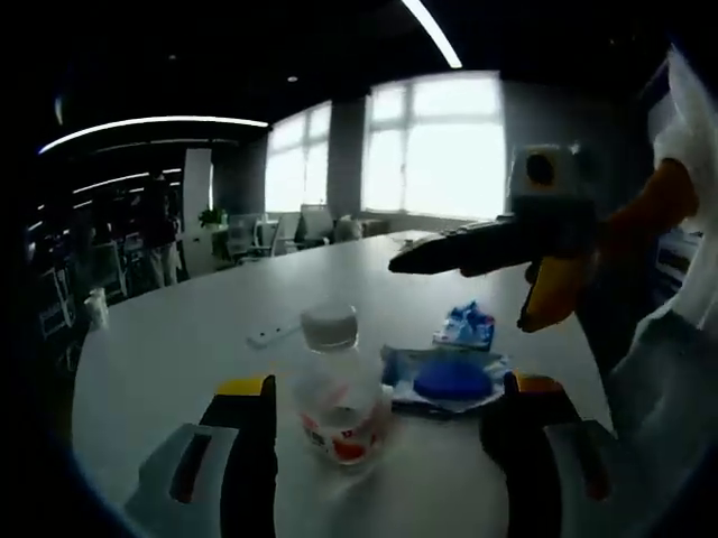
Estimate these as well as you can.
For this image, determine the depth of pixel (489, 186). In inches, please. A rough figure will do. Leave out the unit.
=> 83
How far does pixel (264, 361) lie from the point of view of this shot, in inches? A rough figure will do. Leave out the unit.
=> 13
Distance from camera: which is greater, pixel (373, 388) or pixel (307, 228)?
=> pixel (307, 228)
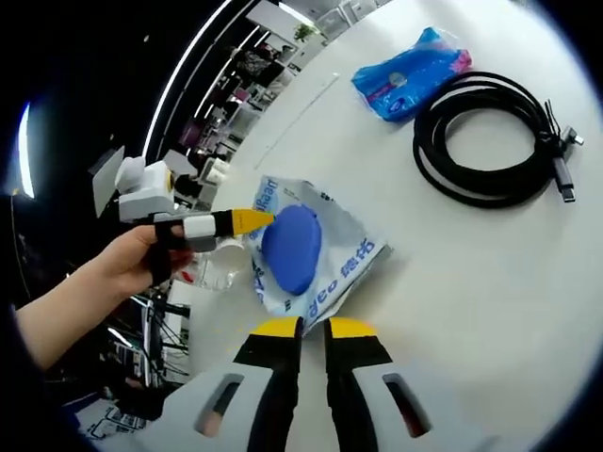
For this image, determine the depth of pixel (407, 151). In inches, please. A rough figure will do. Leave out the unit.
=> 5
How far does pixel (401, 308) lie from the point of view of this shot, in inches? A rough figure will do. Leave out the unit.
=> 4
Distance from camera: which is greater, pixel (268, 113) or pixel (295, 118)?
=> pixel (268, 113)
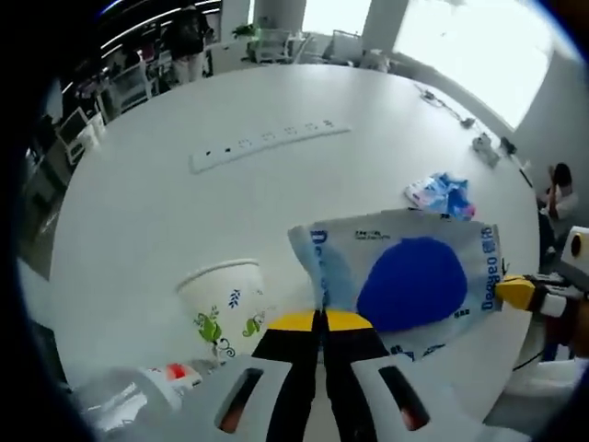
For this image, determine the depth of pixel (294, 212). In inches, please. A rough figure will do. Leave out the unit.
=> 9
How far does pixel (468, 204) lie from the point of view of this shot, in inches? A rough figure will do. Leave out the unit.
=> 11
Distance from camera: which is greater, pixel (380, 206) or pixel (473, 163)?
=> pixel (473, 163)
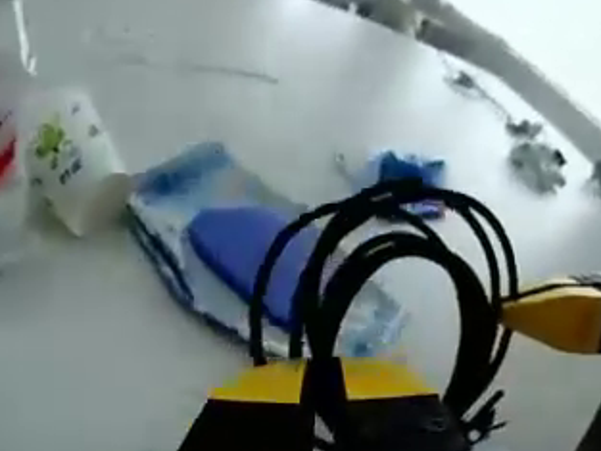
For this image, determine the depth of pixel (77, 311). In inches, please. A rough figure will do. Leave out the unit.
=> 8
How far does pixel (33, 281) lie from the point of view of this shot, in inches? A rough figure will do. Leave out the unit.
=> 8
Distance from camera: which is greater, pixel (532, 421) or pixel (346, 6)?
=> pixel (346, 6)
